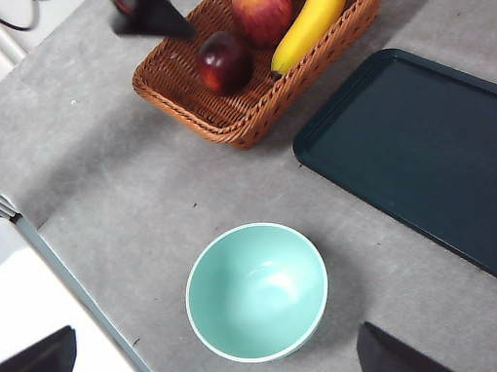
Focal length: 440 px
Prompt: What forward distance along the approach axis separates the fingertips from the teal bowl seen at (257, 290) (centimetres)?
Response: Roughly 25.7 cm.

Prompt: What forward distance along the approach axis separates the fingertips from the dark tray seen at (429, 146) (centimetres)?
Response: Roughly 31.1 cm.

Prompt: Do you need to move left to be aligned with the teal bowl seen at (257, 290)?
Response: no

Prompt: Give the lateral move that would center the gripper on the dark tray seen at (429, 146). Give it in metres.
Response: 0.199 m right, more or less.

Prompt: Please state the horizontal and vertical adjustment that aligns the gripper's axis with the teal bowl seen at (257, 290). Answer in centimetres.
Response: Go 3.7 cm right and 12.7 cm down.

